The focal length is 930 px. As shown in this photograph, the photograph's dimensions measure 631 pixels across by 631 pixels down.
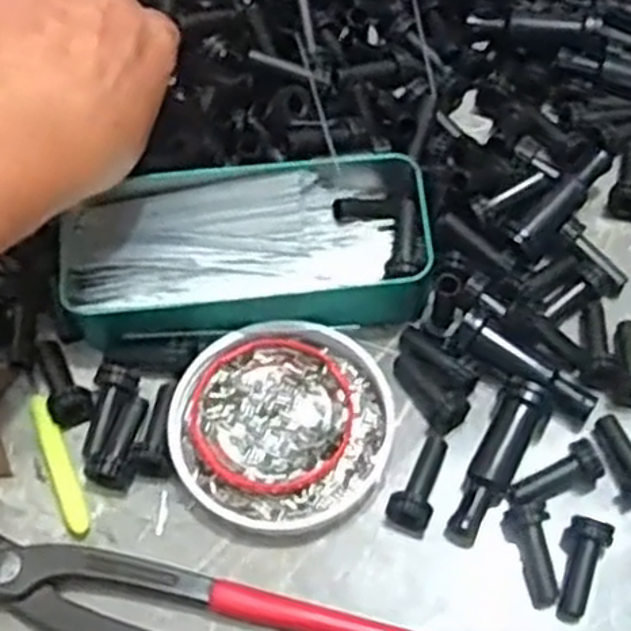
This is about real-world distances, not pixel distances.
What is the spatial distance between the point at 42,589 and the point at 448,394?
6.90 inches

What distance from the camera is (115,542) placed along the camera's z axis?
0.375m

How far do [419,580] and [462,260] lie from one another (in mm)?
140

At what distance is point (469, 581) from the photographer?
0.365 m

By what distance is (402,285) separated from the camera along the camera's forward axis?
1.285 ft

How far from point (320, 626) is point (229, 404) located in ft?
0.326

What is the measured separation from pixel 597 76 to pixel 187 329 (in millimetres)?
235

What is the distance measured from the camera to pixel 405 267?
1.271 feet

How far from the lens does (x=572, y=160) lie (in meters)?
0.442

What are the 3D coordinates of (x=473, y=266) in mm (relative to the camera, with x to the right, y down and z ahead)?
(71, -22, 412)

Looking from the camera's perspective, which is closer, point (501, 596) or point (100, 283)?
point (501, 596)

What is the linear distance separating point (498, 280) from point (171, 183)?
149mm

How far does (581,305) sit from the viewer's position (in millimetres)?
409

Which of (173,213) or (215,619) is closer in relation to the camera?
(215,619)

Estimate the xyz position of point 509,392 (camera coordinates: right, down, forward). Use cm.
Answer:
(8.1, 3.2, 37.9)

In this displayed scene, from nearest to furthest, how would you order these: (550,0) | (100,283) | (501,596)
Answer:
(501,596) → (100,283) → (550,0)

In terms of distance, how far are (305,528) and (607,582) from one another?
0.123 metres

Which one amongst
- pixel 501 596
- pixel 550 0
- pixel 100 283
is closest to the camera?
pixel 501 596

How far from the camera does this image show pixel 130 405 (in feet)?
1.302

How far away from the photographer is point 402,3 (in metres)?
0.484

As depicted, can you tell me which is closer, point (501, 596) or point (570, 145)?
point (501, 596)

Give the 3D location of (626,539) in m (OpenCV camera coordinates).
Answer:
(0.127, 0.091, 0.364)

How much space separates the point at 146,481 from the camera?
0.388 metres
